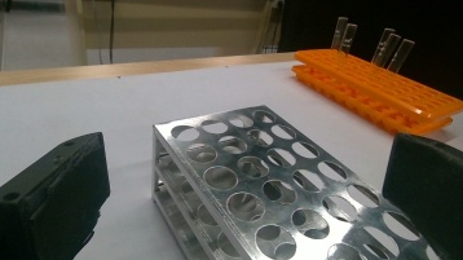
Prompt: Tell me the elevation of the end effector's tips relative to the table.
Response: 11.1 centimetres.

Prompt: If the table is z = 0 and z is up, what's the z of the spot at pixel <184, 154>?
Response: 7.0 centimetres.

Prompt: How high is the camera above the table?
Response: 17.6 centimetres.

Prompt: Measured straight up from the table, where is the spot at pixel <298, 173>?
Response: 7.1 centimetres.

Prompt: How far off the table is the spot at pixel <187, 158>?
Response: 7.0 centimetres.

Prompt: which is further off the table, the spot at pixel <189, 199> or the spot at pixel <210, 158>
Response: The spot at pixel <210, 158>.

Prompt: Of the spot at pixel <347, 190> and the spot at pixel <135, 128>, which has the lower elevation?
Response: The spot at pixel <135, 128>.

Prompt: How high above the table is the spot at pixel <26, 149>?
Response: 0.0 centimetres.

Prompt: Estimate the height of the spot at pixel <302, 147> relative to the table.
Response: 6.5 centimetres.

